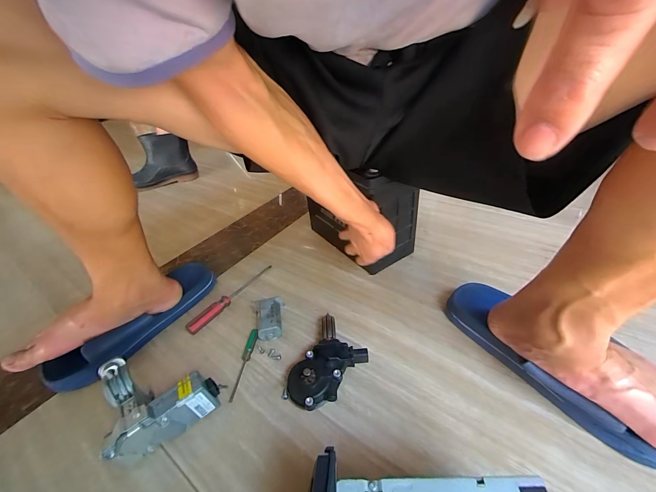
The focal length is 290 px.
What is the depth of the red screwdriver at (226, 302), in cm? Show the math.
Edge pixels: (187, 331), (270, 265)
Physical size parallel to the image plane ≈ 20.3 cm
Size in pixels = sqrt((270 - 187)^2 + (331 - 265)^2) = 106 px
Depth = focal length * physical size / size in pixels = 290 * 20.3 / 106 = 55.5 cm
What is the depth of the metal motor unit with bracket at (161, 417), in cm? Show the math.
Edge pixels: (102, 386), (224, 386)
Physical size parallel to the image plane ≈ 15.6 cm
Size in pixels = 224 - 102 = 122 px
Depth = focal length * physical size / size in pixels = 290 * 15.6 / 122 = 37.1 cm
